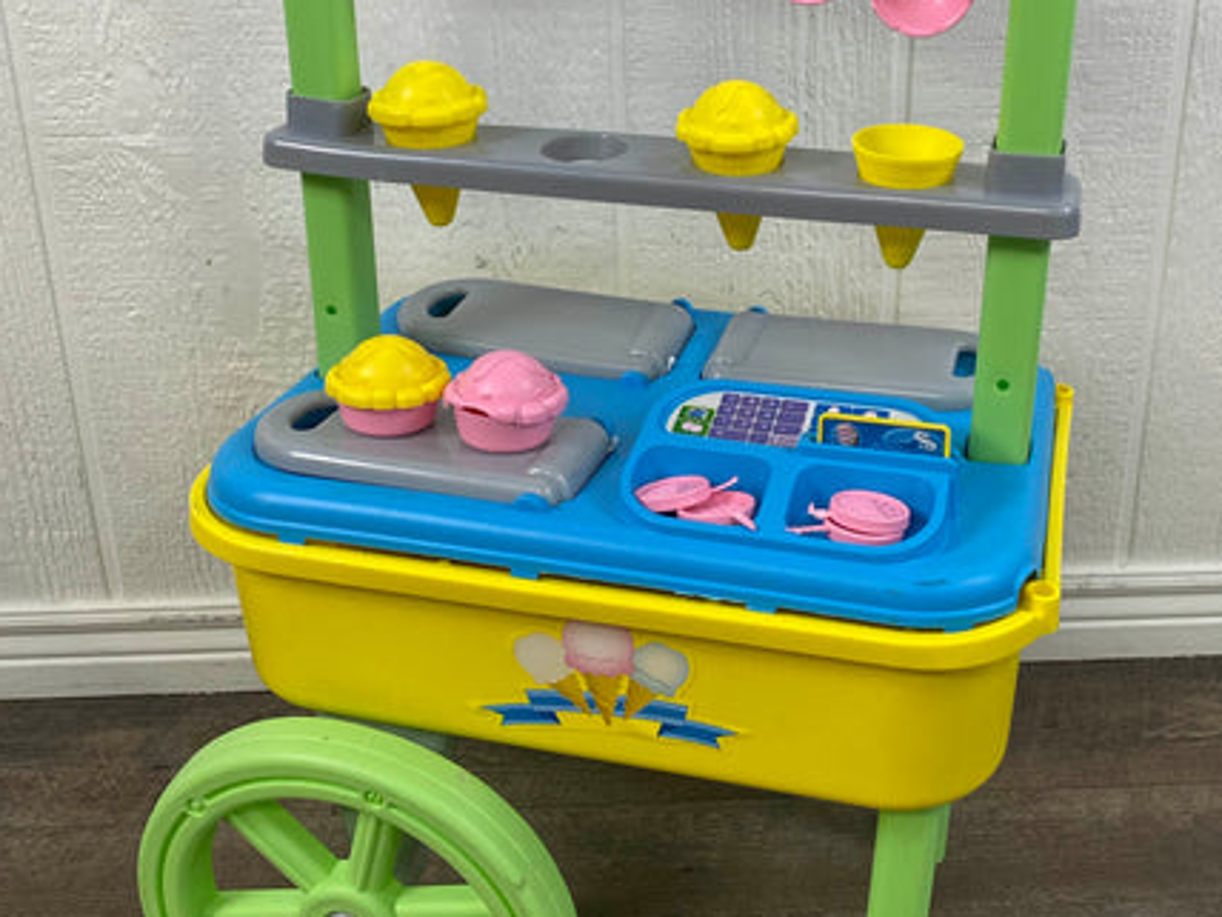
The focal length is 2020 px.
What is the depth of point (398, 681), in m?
1.348
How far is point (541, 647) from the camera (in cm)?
130.3
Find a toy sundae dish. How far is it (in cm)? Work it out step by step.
Pixel: (386, 387)
Endpoints: (326, 392), (446, 381)
Size in the image = √((446 − 326)² + (392 − 381)²) = 121 px
Actual size ≈ 8.0 cm
Depth = focal length × actual size / size in the image = 2020 × 8.0 / 121 = 133.6 cm
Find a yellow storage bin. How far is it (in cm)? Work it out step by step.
Pixel: (646, 669)
Endpoints: (252, 627), (1006, 704)
Size in the image = √((1006 − 252)² + (704 − 627)²) = 758 px
Actual size ≈ 48.5 cm
Depth = focal length × actual size / size in the image = 2020 × 48.5 / 758 = 129.2 cm
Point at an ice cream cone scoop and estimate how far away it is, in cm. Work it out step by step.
Pixel: (738, 144)
Endpoints: (735, 78), (740, 249)
Size in the image = √((740 − 735)² + (249 − 78)²) = 171 px
Actual size ≈ 11.0 cm
Depth = focal length × actual size / size in the image = 2020 × 11.0 / 171 = 129.9 cm
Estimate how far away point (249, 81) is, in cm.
165.0
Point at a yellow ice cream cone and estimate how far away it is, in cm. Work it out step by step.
Pixel: (429, 121)
Endpoints: (421, 64), (443, 224)
Size in the image = √((443 − 421)² + (224 − 64)²) = 162 px
Actual size ≈ 10.6 cm
Depth = focal length × actual size / size in the image = 2020 × 10.6 / 162 = 132.2 cm
